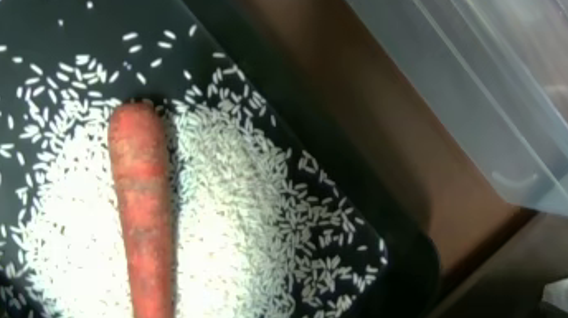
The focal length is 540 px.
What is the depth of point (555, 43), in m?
0.336
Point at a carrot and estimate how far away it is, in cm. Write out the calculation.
Location: (136, 129)
Endpoints: (122, 236), (171, 231)
Apparent size = sqrt((171 - 122)**2 + (236 - 231)**2) = 49 px
Physical size ~ 2.3 cm
Depth = focal length * physical size / apparent size = 540 * 2.3 / 49 = 25.3 cm
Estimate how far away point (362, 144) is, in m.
0.308
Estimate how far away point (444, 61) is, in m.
0.262
